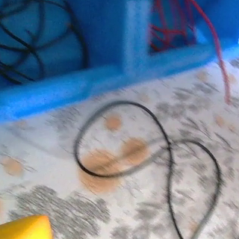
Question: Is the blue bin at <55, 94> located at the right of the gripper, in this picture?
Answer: no

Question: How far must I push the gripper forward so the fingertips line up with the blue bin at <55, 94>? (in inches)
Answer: 6.2 in

